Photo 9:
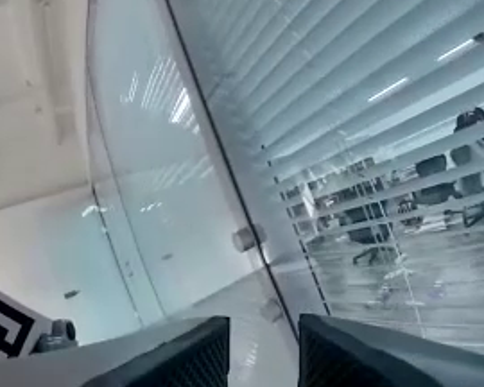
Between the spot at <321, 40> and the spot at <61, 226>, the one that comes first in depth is the spot at <321, 40>.
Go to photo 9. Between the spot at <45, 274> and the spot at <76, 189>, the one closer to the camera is the spot at <45, 274>.
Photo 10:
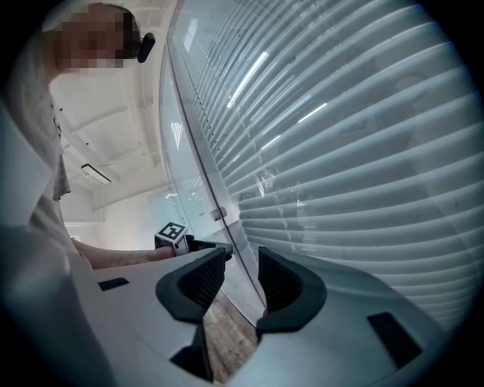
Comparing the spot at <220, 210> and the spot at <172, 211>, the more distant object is the spot at <172, 211>.
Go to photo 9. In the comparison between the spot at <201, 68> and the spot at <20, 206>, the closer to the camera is the spot at <201, 68>.
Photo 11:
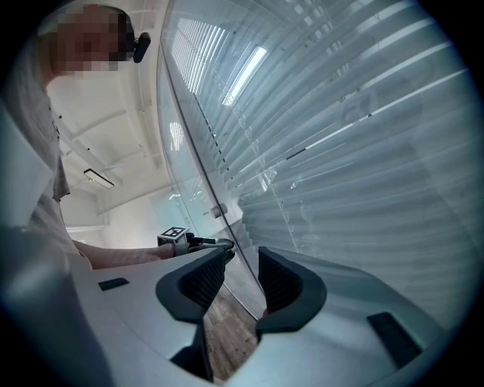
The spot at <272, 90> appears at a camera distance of 10 cm.
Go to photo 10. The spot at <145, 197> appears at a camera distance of 329 cm.
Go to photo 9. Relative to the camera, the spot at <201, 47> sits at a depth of 39 cm.
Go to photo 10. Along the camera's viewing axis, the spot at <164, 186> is 373 cm out.
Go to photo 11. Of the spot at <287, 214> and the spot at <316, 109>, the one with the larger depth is the spot at <287, 214>.
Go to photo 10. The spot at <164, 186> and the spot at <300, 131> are 462 cm apart.
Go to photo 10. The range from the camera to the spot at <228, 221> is 30 cm.
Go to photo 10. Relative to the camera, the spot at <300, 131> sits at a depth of 11 cm.
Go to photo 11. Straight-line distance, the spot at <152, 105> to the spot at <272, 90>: 294 cm.
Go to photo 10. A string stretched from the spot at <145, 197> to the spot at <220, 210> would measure 443 cm.
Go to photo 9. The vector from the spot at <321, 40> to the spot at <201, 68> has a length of 22 cm.
